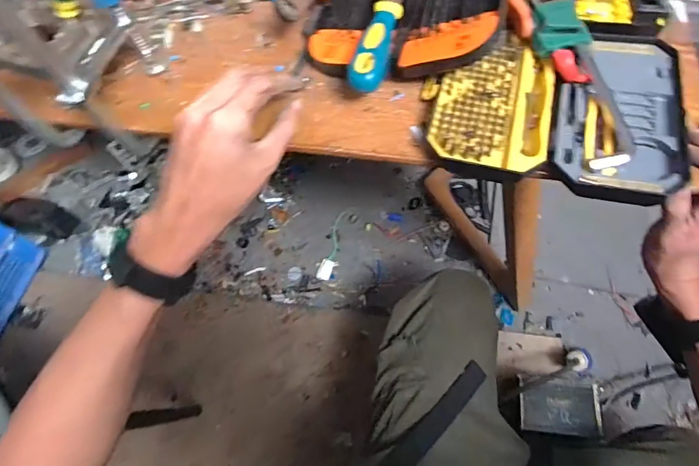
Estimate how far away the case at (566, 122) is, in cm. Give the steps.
Edge pixels: (428, 117), (686, 126)
Physical size ≈ 24.3 cm
Size in pixels = √((686 - 428)² + (126 - 117)²) = 258 px
Focal length ≈ 420 px
Depth = focal length × physical size / size in pixels = 420 × 24.3 / 258 = 39.6 cm
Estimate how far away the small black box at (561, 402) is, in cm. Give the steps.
Edge pixels: (519, 405), (600, 405)
Physical size ≈ 15.7 cm
Size in pixels = 600 - 519 = 81 px
Depth = focal length × physical size / size in pixels = 420 × 15.7 / 81 = 81.4 cm
